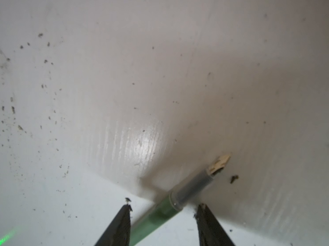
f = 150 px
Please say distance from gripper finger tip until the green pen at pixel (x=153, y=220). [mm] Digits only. 18
